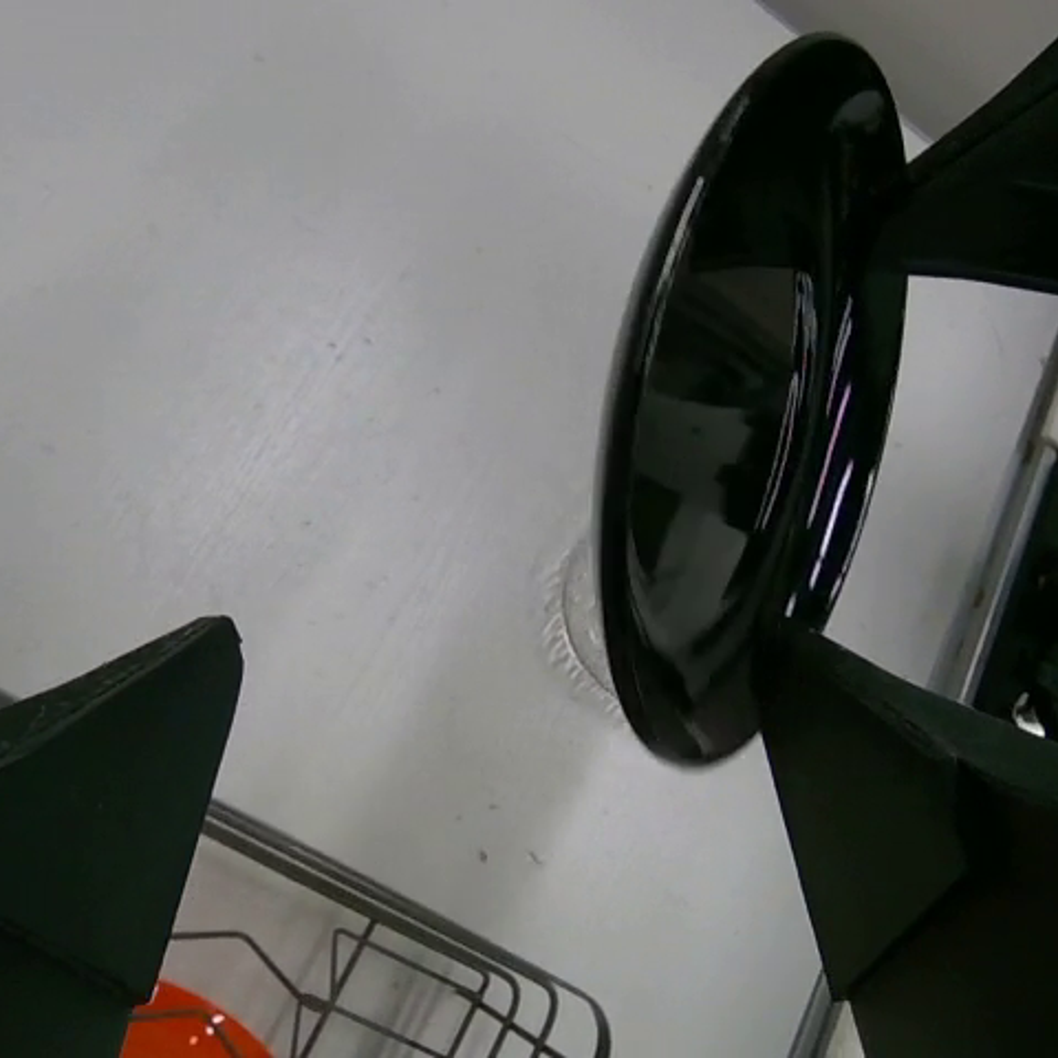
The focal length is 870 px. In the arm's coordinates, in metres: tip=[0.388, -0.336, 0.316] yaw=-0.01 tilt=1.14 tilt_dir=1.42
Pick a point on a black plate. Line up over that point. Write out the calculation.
Black plate: pixel (752, 380)
Going straight down, the gripper lands at: (341, 708)
Error right in the picture ≈ 0.064 m
Error up in the picture ≈ 0.062 m
Picture right, in the arm's axes = (cos(yaw), sin(yaw)) = (cos(-0.01), sin(-0.01)) = (1.000, -0.010)
Picture up, in the arm's axes = (-sin(yaw), cos(yaw)) = (0.010, 1.000)
Move = error right × picture right + error up × picture up = 0.064 × (1.000, -0.010) + 0.062 × (0.010, 1.000) = (0.065, 0.061) m
Target = tip + move = (0.388, -0.336) + (0.065, 0.061) = (0.453, -0.275) m
Length of the move = √(0.065² + 0.061²) = 0.089 m
Lined up already (within 0.02 m)? 0.089 ≥ 0.02, so no
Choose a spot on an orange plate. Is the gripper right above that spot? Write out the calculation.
Orange plate: pixel (195, 1023)
Going straight down, the gripper lands at: (341, 708)
Error right in the picture ≈ -0.059 m
Error up in the picture ≈ -0.138 m
Picture right, in the arm's axes = (cos(yaw), sin(yaw)) = (cos(-0.01), sin(-0.01)) = (1.000, -0.010)
Picture up, in the arm's axes = (-sin(yaw), cos(yaw)) = (0.010, 1.000)
Move = error right × picture right + error up × picture up = -0.059 × (1.000, -0.010) + (-0.138) × (0.010, 1.000) = (-0.060, -0.137) m
Target = tip + move = (0.388, -0.336) + (-0.060, -0.137) = (0.328, -0.473) m
Length of the move = √((-0.060)² + (-0.137)²) = 0.150 m
Lined up (within 0.02 m)? 0.150 ≥ 0.02, so no
